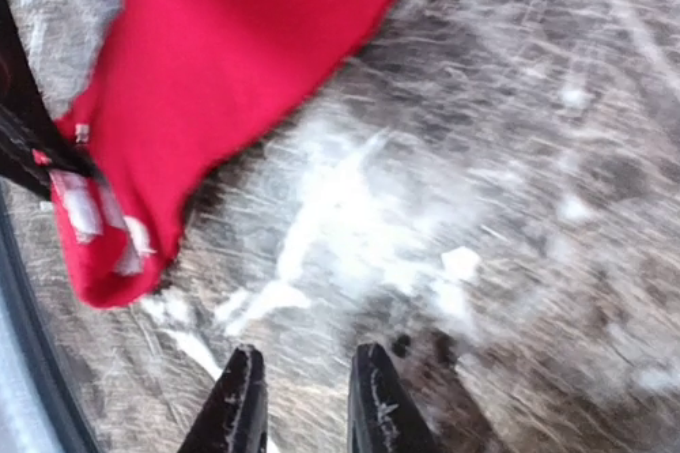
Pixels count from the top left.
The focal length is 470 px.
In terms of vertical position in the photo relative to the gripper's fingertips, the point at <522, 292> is further up.
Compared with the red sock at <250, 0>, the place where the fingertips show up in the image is lower.
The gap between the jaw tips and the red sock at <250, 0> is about 8.6 centimetres.
